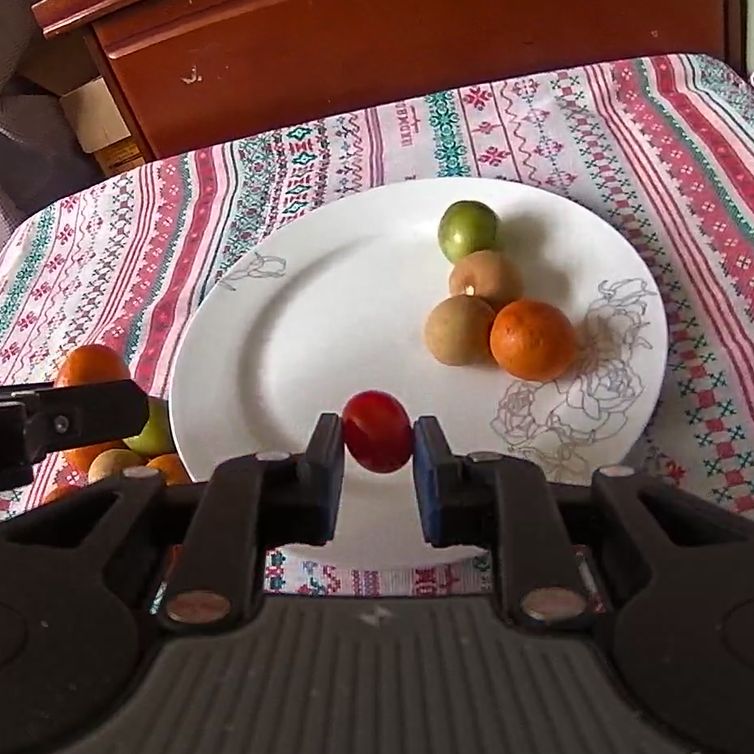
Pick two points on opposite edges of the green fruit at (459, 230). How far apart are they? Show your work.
Real size: about 2.8 cm
Endpoints: (438, 238), (498, 217)
Size in pixels = sqrt((498 - 438)^2 + (238 - 217)^2) = 64 px
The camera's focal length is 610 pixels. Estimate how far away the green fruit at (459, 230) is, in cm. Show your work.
Depth = focal length * real size / size in pixels = 610 * 2.8 / 64 = 26.7 cm
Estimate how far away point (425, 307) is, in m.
0.262
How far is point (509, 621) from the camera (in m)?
0.055
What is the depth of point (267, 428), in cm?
23.1
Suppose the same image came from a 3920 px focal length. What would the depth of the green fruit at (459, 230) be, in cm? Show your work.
Depth = focal length * real size / size in pixels = 3920 * 2.8 / 64 = 171.5 cm
